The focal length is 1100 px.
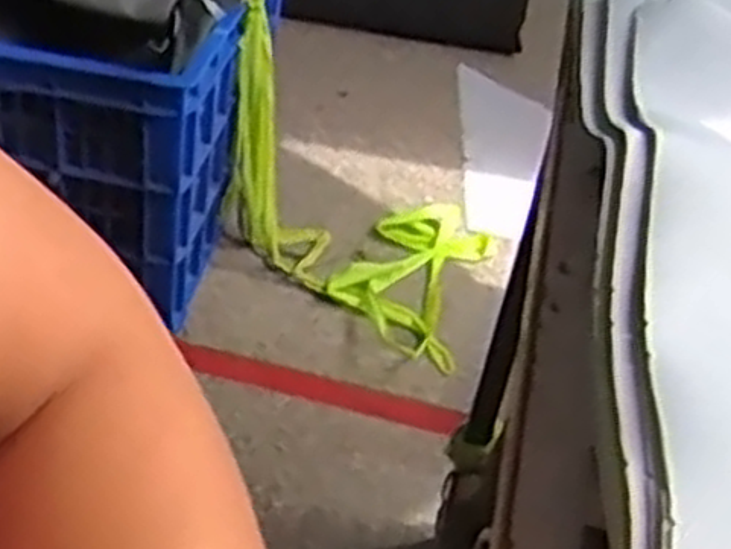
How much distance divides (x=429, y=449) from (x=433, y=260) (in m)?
0.386

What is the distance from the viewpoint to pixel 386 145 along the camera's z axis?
2.024 meters

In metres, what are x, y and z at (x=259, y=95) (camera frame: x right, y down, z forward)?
(-0.152, -0.256, 1.566)

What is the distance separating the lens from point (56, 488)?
0.246 meters

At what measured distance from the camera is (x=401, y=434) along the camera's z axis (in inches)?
57.62

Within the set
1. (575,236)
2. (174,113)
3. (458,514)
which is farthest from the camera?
(174,113)

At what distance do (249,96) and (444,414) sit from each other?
0.524 m

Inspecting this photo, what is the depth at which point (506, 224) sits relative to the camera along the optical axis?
6.408ft

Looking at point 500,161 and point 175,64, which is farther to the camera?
point 500,161

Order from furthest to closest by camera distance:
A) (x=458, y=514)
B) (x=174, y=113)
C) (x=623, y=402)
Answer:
(x=174, y=113) > (x=458, y=514) > (x=623, y=402)

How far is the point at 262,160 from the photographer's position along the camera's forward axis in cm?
167.3

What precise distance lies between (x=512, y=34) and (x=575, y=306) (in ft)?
6.659

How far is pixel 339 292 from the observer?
167.0 cm

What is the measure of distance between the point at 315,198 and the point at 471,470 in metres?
0.827

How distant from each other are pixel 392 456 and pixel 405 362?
0.484ft

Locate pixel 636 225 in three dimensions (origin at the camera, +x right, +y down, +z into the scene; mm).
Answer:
(117, -21, 496)

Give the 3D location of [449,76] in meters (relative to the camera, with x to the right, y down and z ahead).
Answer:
(0.166, -0.399, 2.265)

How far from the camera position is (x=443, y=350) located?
1.584 meters

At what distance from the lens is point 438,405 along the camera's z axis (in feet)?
5.035

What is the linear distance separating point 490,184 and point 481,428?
36.07 inches

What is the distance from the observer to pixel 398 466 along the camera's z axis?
144.8cm

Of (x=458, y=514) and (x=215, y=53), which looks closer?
(x=458, y=514)

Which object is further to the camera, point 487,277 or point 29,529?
point 487,277
